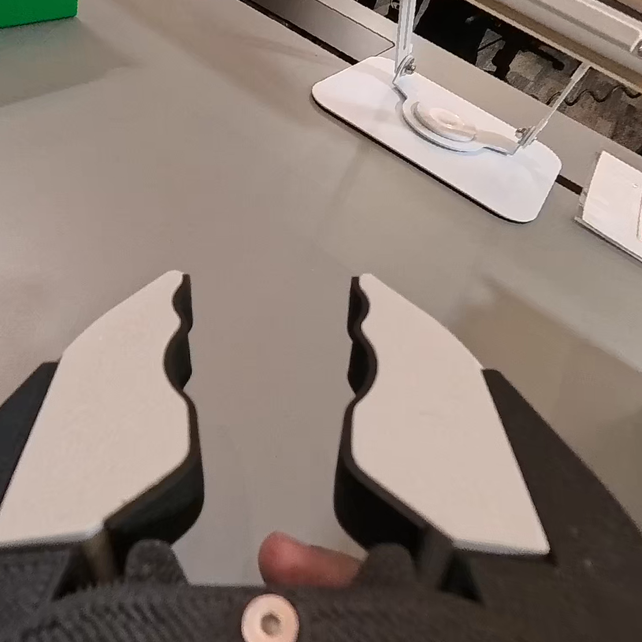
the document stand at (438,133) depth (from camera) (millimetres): 430
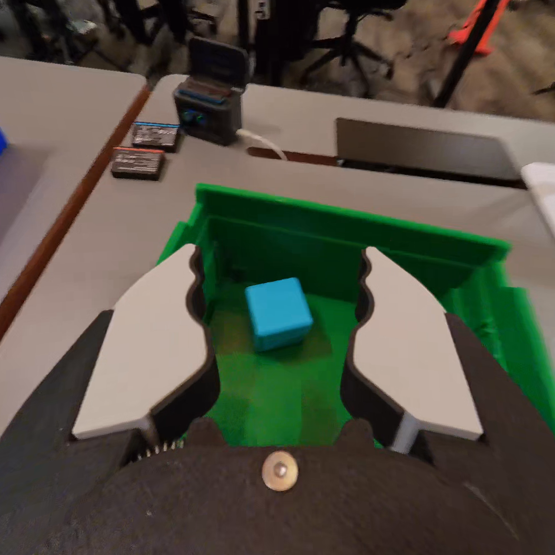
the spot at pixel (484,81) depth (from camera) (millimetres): 2051
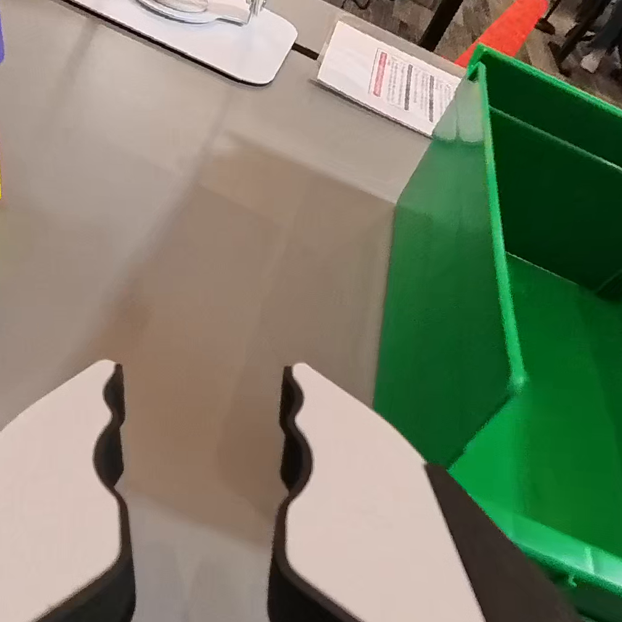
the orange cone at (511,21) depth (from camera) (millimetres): 2835
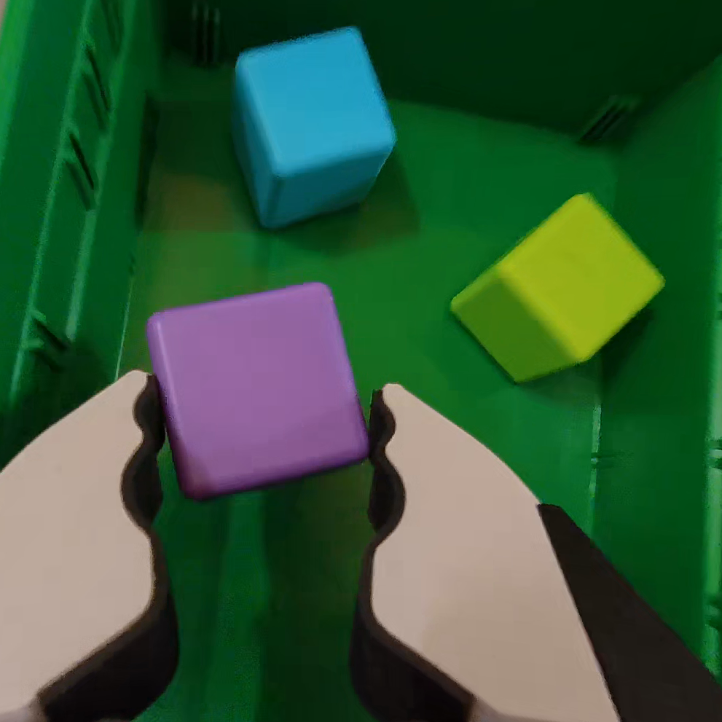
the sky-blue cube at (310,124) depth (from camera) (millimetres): 190
